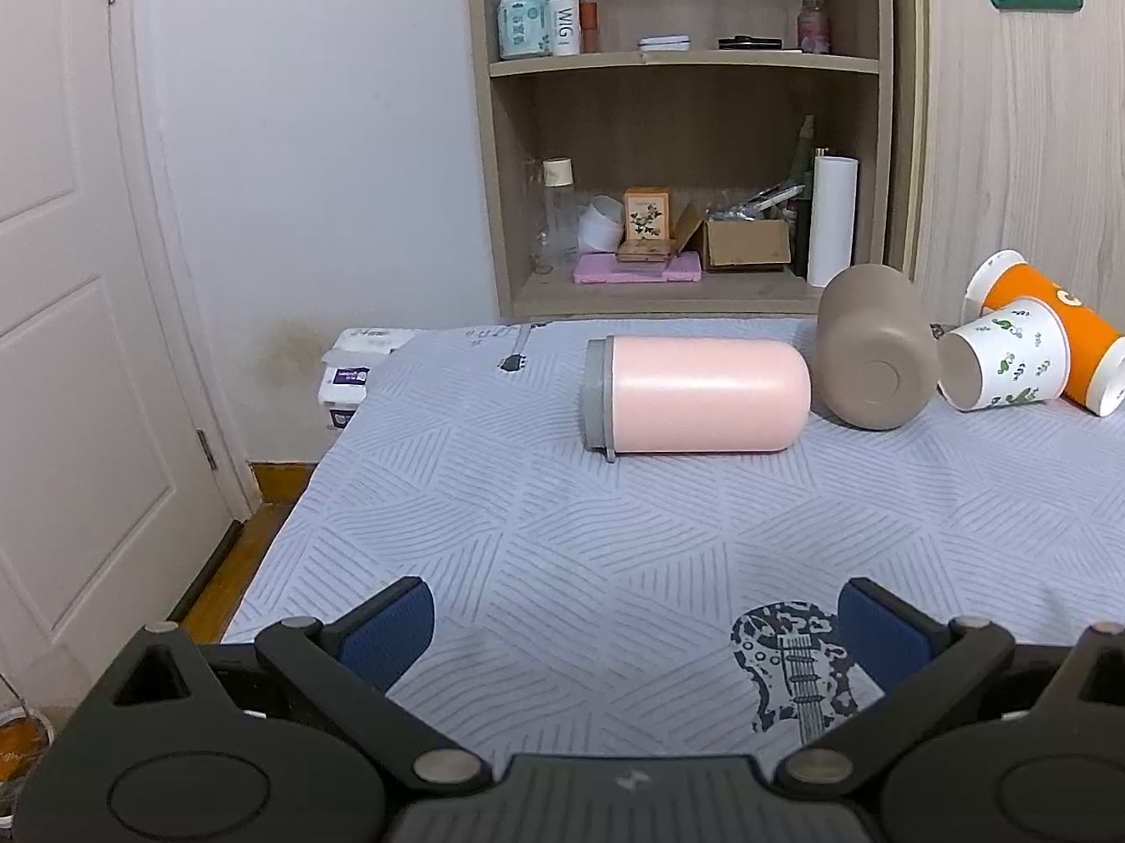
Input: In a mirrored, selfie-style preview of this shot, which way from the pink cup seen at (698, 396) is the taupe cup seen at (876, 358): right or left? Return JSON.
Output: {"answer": "left"}
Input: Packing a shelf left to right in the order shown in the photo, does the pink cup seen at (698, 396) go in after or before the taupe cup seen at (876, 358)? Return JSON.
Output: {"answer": "before"}
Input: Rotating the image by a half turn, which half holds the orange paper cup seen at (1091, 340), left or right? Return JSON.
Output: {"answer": "left"}
